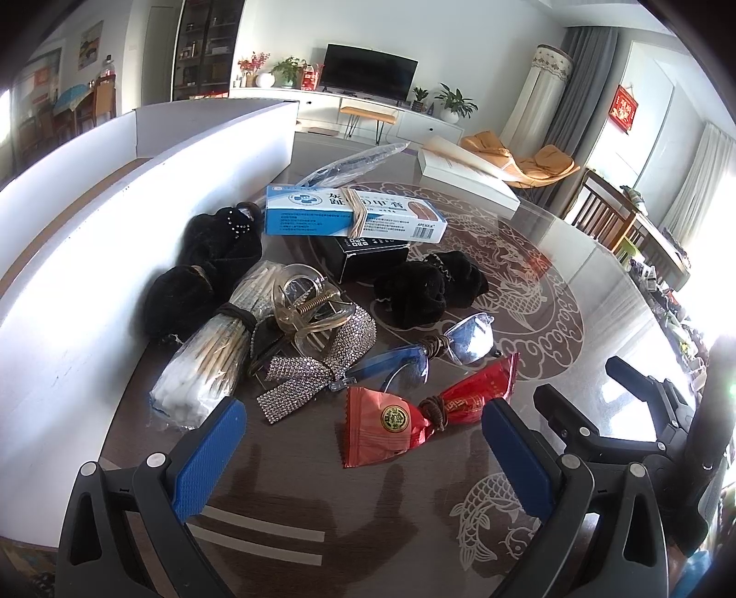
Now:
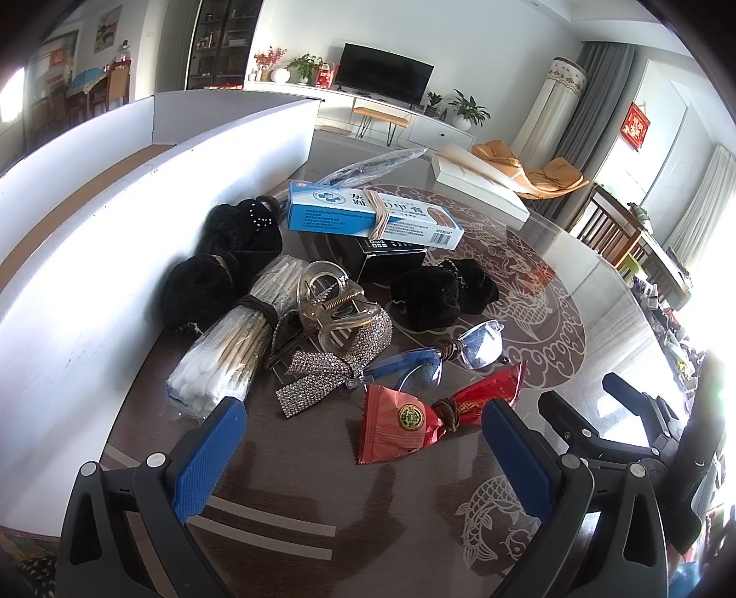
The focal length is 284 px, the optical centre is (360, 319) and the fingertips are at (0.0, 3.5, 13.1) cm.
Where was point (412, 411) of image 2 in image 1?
[396, 412]
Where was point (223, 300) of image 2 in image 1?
[201, 310]
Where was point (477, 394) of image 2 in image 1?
[467, 390]
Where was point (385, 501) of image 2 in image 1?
[374, 504]
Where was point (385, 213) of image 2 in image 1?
[363, 211]
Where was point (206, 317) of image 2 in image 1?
[186, 327]
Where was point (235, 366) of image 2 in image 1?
[214, 375]
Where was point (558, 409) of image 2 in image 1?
[554, 405]
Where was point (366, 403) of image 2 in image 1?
[348, 406]
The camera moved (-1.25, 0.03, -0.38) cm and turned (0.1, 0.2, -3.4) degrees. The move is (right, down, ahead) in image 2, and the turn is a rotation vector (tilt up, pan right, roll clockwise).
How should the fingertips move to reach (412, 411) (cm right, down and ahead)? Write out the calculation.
Same point in image 1: (396, 412)
Lens distortion: small
Corrected for the turn = (396, 412) rotated by (-0.1, -0.2, 3.4) degrees = (389, 414)
Shift in x = 389 - 412 = -23 px
Pixels from centre = 389 - 360 = 29 px
Depth = (focal length * move right - pixels from centre * move ahead) / shift = (284 * (-1.25) - 29 * (-0.38)) / (-23) = (-355 - (-11.02)) / (-23) = -343.98 / (-23) = 15.0 cm
Right of the camera: about 2.9 cm
Down from the camera: about 5.1 cm
From the fingertips = (right, down, depth) - fingertips = (2.9, 5.1, 15.0) - (0.0, 3.5, 13.1) = (2.9, 1.6, 1.9) cm
Between the fingers? no
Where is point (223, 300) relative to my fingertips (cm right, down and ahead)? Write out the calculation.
Same point in image 1: (201, 310)
Lens distortion: too large to triangulate
Depth: about 14.9 cm
Right of the camera: about -7.8 cm
Down from the camera: about -1.1 cm
From the fingertips = (right, down, depth) - fingertips = (-7.8, -1.1, 14.9) - (0.0, 3.5, 13.1) = (-7.8, -4.6, 1.8) cm
Between the fingers? no
